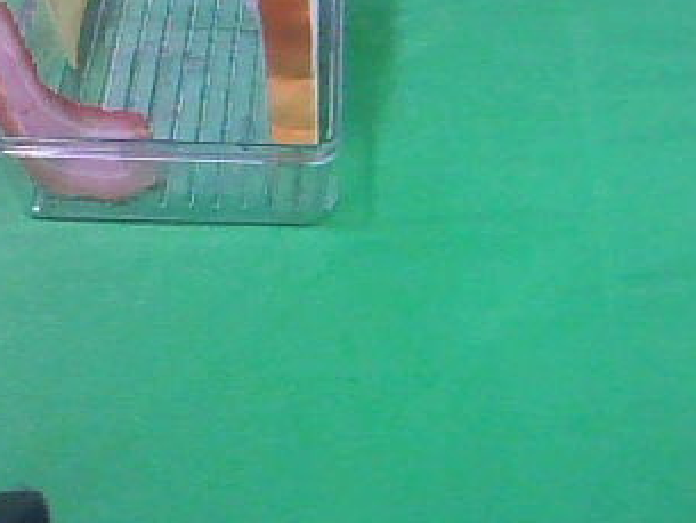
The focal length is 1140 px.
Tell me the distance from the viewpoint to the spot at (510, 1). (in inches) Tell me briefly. The depth is 21.7 inches.
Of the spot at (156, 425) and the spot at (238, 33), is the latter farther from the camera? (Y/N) Y
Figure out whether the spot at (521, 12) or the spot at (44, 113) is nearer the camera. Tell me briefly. Pretty sure it's the spot at (44, 113).
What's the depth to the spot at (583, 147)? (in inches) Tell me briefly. Depth: 19.3 inches.
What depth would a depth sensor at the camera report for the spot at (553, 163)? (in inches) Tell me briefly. 19.0 inches or so.
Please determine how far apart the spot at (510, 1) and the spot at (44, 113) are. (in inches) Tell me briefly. Looks like 9.1 inches.
